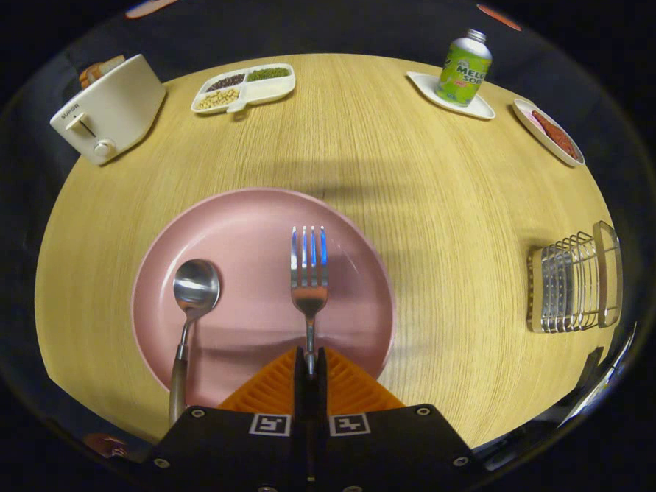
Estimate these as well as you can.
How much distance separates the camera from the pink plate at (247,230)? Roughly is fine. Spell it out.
Two hundred four millimetres
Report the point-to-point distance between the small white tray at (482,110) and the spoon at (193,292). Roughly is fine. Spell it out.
Five hundred three millimetres
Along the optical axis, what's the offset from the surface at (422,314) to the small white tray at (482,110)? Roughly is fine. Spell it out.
Ninety millimetres
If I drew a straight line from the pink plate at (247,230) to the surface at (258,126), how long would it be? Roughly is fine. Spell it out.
One hundred eighty-one millimetres
